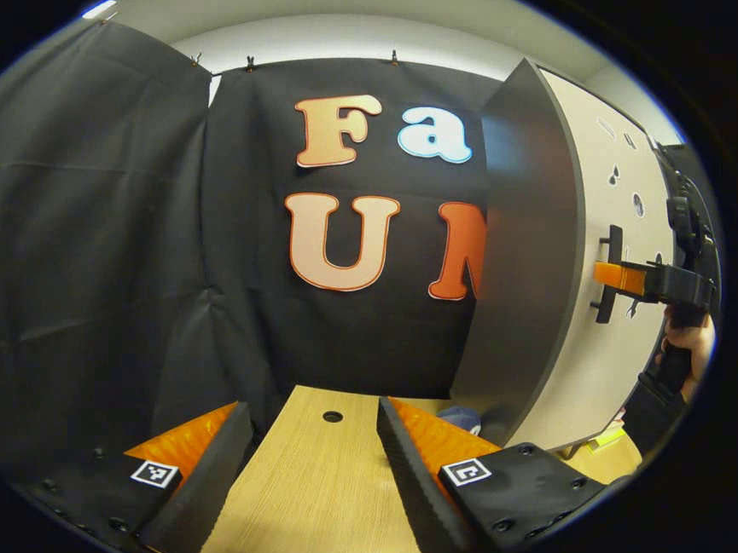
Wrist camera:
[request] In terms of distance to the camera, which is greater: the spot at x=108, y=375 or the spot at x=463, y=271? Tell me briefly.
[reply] The spot at x=463, y=271 is deeper.
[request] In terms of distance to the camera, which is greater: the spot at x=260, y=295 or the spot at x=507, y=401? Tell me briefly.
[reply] The spot at x=260, y=295 is deeper.
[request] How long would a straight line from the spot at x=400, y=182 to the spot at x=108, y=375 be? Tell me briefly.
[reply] About 1002 mm, straight-line.
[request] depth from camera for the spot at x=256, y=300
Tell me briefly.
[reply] Depth: 843 mm.
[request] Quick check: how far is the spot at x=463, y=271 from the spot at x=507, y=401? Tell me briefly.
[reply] They're about 459 mm apart.
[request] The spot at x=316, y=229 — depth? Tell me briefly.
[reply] I'd estimate 784 mm.
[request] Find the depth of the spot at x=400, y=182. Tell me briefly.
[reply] About 762 mm from the camera.
